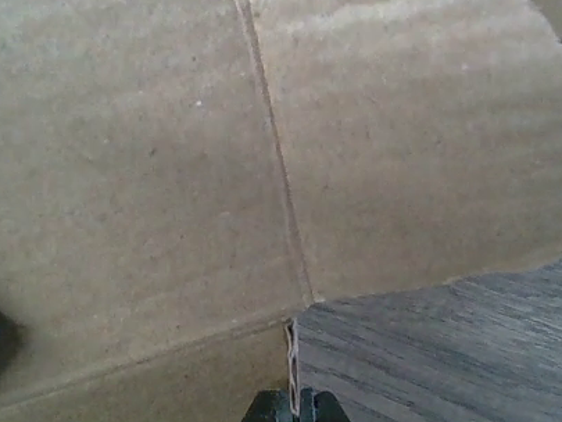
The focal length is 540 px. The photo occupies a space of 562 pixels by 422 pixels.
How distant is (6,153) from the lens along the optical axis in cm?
6.4

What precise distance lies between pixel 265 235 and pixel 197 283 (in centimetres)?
1.2

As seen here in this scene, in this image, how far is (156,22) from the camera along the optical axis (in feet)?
0.205

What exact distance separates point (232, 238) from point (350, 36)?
30 mm

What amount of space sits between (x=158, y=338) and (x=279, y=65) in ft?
0.136

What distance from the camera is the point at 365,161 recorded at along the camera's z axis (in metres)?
0.070

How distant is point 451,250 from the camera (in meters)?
0.075

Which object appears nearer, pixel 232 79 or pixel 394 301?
pixel 232 79

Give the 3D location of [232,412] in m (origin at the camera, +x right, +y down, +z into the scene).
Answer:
(-0.009, 0.037, 0.097)

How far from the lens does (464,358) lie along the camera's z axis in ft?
0.705

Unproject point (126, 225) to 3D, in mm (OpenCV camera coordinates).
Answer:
(-20, 2, 69)

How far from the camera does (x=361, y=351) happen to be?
0.744 feet

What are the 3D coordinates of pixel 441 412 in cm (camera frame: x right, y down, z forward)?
(6.1, 7.7, 20.2)

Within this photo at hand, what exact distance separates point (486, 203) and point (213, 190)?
0.117 ft

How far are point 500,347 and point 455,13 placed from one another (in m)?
0.184

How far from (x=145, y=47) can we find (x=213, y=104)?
0.40 inches

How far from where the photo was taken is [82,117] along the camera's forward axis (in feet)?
0.210

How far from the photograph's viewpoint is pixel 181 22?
6.3 cm

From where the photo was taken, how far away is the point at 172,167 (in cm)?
6.8

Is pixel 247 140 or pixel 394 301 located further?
pixel 394 301
